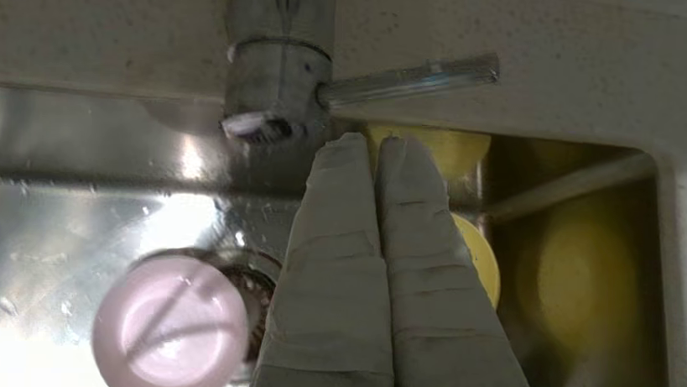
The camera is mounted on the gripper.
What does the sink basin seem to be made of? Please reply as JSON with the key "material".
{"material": "metal"}
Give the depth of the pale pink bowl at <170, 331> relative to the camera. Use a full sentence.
From the look of it, the pale pink bowl at <170, 331> is 45.4 cm from the camera.
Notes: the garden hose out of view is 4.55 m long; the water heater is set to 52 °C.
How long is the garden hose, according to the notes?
The garden hose is 4.55 m long.
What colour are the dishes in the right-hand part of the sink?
They are yellow.
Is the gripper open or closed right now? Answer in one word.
Closed
